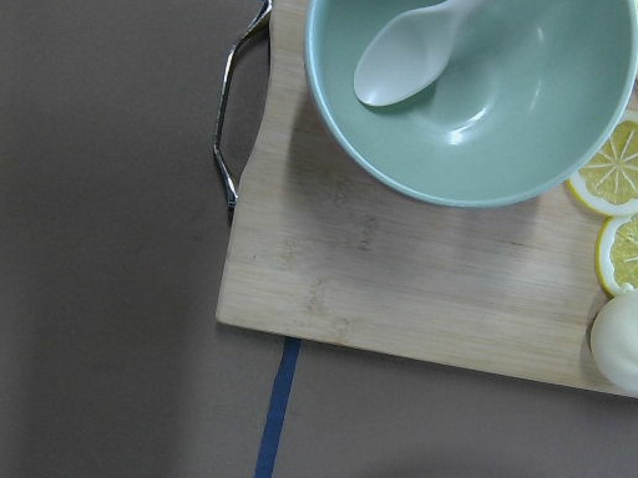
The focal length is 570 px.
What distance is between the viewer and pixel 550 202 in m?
0.31

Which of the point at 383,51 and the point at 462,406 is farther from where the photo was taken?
the point at 462,406

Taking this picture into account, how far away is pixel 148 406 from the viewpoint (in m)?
0.32

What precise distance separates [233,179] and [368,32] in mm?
103

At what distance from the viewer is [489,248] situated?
12.32 inches

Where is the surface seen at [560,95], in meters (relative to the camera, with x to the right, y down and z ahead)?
(0.111, -0.066, 0.263)

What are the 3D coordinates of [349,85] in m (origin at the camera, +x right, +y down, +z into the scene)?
(0.015, -0.073, 0.274)

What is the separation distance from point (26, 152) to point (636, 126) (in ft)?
1.08

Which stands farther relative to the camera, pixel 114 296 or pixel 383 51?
pixel 114 296

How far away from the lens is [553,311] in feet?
1.04

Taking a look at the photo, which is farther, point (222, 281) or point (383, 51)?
point (222, 281)

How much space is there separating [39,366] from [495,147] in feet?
0.87

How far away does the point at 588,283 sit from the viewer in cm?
31.7

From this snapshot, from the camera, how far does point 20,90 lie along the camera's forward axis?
0.31 metres

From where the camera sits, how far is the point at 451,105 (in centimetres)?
28.7

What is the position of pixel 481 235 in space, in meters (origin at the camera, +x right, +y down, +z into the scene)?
(0.089, -0.002, 0.312)

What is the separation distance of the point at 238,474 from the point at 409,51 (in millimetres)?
244

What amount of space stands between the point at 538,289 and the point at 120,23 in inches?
10.54

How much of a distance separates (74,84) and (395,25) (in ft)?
0.56

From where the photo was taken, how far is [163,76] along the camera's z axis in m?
0.31

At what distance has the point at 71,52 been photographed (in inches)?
12.11
